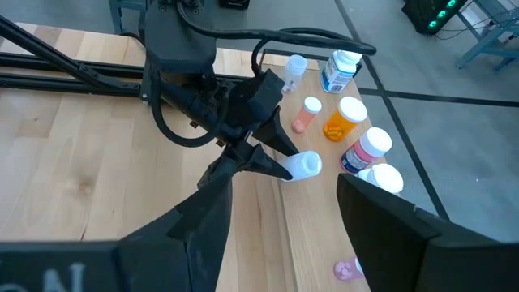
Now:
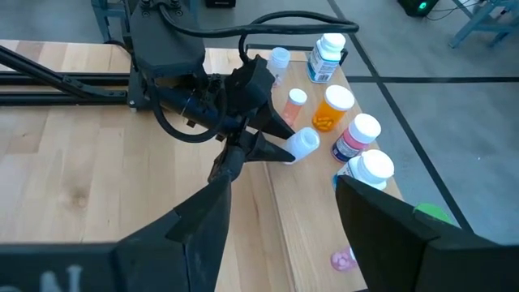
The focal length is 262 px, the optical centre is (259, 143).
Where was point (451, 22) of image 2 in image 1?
[459, 42]
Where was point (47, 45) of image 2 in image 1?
[64, 32]
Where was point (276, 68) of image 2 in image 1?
[292, 75]
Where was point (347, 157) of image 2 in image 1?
[356, 169]
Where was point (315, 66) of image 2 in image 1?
[330, 76]
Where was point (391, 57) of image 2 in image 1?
[398, 73]
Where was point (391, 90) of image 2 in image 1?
[395, 105]
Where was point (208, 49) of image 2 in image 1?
[220, 50]
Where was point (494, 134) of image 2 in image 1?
[494, 157]
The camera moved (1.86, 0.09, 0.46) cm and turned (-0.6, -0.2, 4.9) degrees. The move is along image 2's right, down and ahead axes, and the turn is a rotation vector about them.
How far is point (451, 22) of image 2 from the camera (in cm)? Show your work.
In image 1: (459, 42)
Lens distortion: small
Corrected for the turn = (459, 42) rotated by (0.6, 0.2, -4.9) degrees = (452, 22)
Shift in x = 452 − 451 = 1 px, too small to triangulate
Estimated depth ≈ 288.1 cm
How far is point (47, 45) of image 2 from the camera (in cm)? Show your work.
In image 1: (64, 32)
Lens distortion: small
Corrected for the turn = (64, 32) rotated by (0.6, 0.2, -4.9) degrees = (56, 46)
Shift in x = 56 − 47 = 9 px, too small to triangulate
Estimated depth ≈ 60.3 cm
